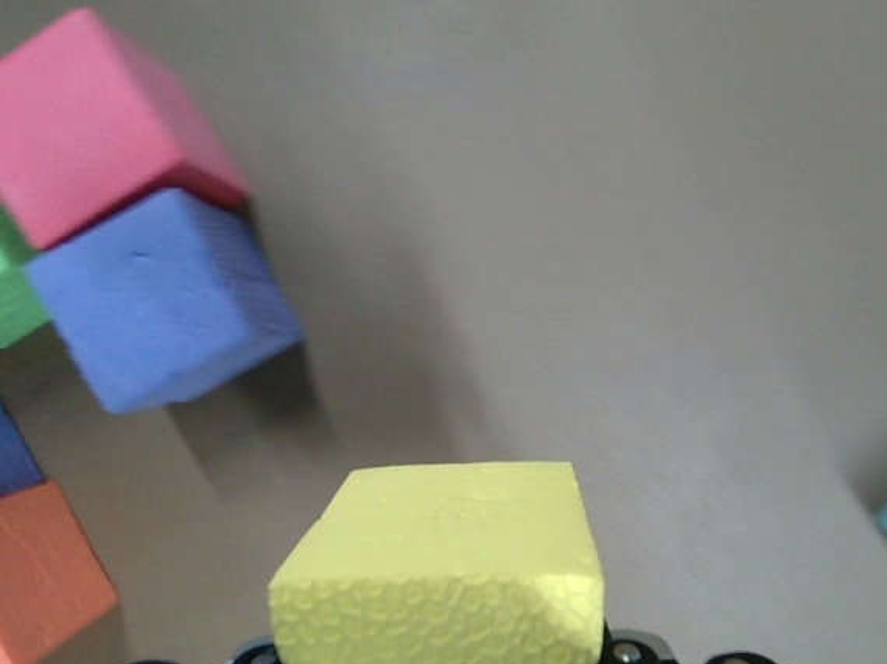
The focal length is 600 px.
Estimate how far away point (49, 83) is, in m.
0.199
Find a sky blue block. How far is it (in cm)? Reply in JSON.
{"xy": [164, 302], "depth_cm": 20.4}
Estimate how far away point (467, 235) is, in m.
0.262
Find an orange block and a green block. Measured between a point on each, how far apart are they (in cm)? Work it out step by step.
Orange block: pixel (56, 590), depth ~ 24.5 cm
Green block: pixel (22, 311), depth ~ 24.2 cm
Gap across the image ~ 11.5 cm
Depth gap = 24.5 - 24.2 = 0.3 cm
Distance = sqrt(gap across the image**2 + depth gap**2) = sqrt(11.5**2 + 0.3**2) = 11.5 cm
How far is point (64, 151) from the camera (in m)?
0.200
